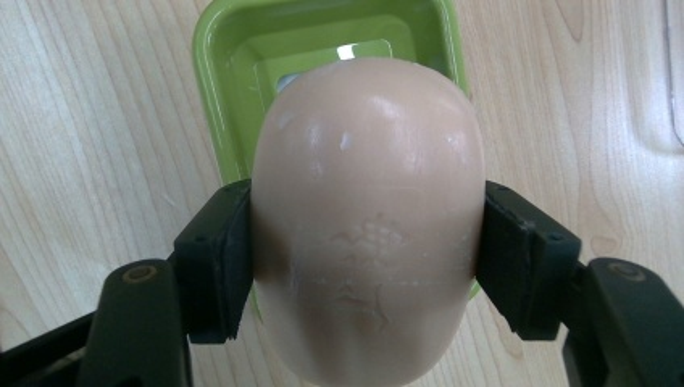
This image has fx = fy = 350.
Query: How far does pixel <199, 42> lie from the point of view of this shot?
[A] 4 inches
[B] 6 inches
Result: A
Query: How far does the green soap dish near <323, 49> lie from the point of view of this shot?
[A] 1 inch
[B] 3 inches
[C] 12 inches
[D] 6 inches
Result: D
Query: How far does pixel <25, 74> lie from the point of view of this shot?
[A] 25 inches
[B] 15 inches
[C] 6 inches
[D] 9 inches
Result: C
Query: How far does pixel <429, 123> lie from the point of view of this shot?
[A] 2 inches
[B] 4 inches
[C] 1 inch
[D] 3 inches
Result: D
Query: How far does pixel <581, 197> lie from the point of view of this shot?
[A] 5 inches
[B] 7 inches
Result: B
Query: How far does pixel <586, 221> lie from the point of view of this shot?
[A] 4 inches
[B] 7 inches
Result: B
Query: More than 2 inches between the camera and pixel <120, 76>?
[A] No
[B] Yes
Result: B
